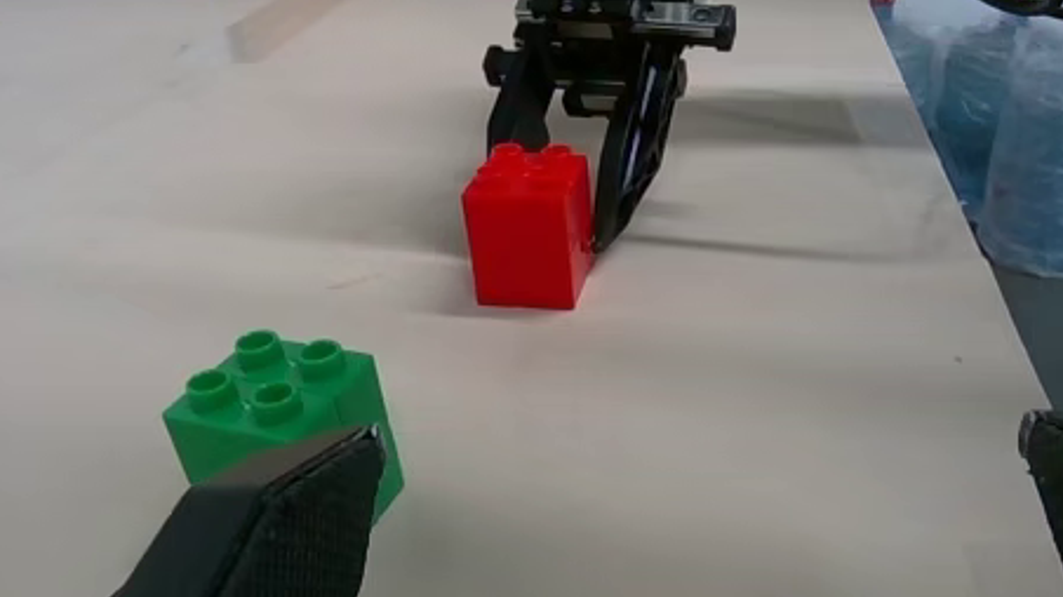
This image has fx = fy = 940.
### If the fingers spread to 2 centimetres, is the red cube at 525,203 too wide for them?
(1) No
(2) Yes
(2)

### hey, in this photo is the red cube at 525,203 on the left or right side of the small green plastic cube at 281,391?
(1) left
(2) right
(2)

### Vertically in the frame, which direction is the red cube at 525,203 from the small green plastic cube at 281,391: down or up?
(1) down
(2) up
(2)

